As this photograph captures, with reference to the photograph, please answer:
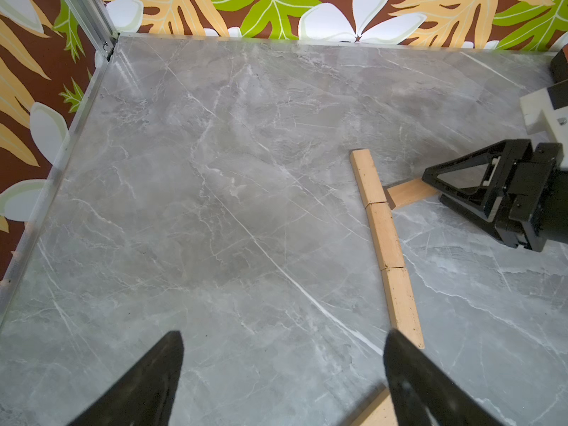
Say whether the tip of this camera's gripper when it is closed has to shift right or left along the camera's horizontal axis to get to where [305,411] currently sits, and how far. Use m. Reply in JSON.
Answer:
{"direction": "right", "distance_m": 0.021}

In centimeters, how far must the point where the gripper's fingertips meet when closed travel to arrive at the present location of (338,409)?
19.2

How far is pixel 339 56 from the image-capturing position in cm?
41.9

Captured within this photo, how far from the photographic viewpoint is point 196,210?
0.30 meters

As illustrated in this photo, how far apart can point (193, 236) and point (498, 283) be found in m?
0.36

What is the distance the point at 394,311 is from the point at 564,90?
24.9 cm

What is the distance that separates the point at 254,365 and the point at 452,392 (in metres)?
0.21

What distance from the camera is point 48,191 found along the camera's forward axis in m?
0.34

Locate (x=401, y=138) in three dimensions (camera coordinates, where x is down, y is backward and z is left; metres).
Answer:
(-0.105, -0.358, -0.176)

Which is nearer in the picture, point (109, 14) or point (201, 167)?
point (201, 167)

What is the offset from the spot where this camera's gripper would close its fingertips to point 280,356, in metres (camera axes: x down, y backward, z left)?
(0.087, -0.149, 0.003)

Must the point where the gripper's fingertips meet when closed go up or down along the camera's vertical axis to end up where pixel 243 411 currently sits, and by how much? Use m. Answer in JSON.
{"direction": "down", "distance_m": 0.125}

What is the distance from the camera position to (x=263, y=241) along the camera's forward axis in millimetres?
288

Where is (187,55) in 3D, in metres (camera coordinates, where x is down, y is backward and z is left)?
(-0.252, -0.403, 0.165)

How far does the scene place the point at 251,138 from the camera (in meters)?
0.34

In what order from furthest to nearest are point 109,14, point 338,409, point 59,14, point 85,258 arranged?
point 109,14, point 59,14, point 85,258, point 338,409

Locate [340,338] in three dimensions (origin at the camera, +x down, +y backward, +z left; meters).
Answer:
(0.123, -0.254, -0.060)

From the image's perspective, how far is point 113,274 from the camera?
0.874 feet

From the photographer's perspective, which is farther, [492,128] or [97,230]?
[492,128]

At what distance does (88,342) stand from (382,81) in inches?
20.33

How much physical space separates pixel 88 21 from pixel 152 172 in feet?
1.03

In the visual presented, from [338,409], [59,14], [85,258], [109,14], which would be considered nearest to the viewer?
[338,409]

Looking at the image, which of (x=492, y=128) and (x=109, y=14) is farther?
(x=109, y=14)

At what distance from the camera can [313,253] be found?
0.938 ft

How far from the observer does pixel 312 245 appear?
290mm

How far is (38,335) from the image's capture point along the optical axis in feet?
0.79

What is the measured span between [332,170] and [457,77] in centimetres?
29.7
